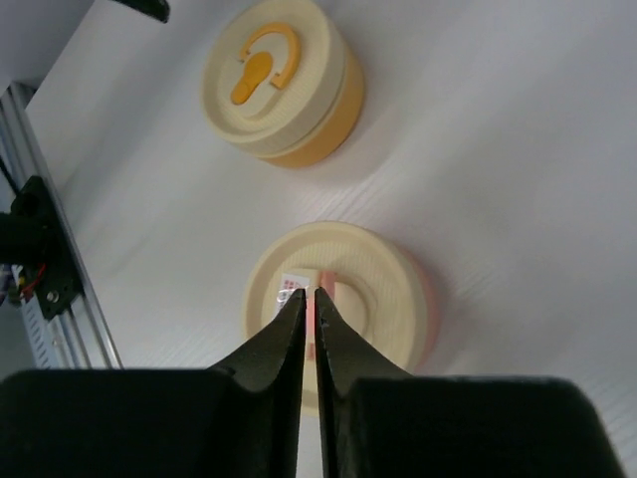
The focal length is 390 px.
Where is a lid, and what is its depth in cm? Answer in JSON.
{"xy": [275, 69], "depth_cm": 27.1}
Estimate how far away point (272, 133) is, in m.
0.261
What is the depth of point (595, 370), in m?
0.215
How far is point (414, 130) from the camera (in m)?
0.284
